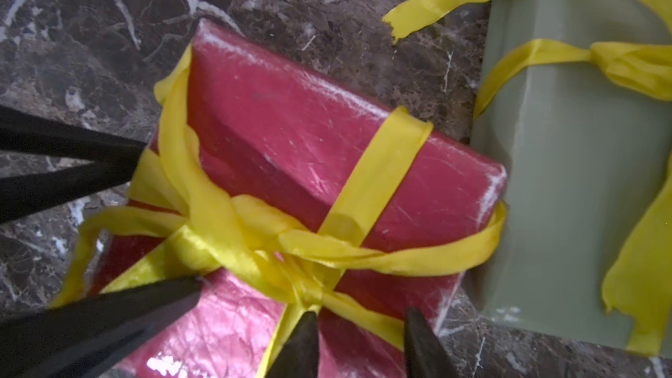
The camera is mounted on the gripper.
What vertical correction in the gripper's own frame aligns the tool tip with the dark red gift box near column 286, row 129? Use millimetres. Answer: Go 55 millimetres up.
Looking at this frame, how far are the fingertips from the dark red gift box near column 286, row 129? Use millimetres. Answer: Something like 71 millimetres.
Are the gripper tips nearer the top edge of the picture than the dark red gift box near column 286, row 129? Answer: No.
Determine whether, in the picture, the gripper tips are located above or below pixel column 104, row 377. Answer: In the picture, the gripper tips are above pixel column 104, row 377.
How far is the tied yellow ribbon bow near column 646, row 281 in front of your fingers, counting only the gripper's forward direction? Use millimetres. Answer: That'd be 11 millimetres.
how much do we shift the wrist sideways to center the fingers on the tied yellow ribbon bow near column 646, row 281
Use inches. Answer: 4.2 inches to the right or so.
